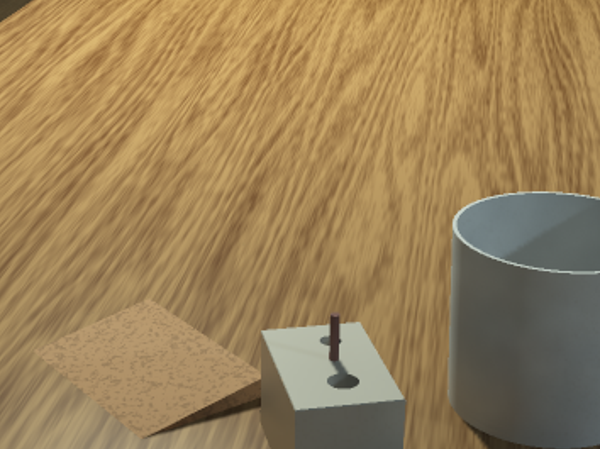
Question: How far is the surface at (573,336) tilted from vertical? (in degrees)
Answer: 2

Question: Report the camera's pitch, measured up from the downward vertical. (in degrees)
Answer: 68

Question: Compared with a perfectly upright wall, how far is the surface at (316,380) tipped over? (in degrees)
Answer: 90

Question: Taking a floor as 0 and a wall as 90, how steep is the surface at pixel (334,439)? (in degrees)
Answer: 90

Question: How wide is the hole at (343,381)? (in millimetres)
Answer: 16

